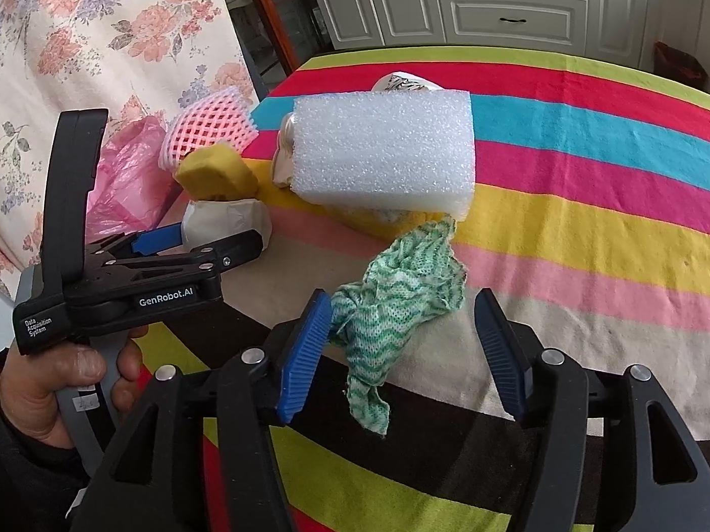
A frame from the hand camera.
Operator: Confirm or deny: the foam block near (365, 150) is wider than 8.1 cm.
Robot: No.
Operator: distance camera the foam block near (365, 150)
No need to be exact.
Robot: It's 13 cm away.
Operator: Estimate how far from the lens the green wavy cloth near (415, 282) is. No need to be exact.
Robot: I'd say 13 cm.
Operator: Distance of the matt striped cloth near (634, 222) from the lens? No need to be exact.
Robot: It's roughly 15 cm from the lens.
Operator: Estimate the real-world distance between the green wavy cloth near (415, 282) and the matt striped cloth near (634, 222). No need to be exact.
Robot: Estimated: 14 cm.
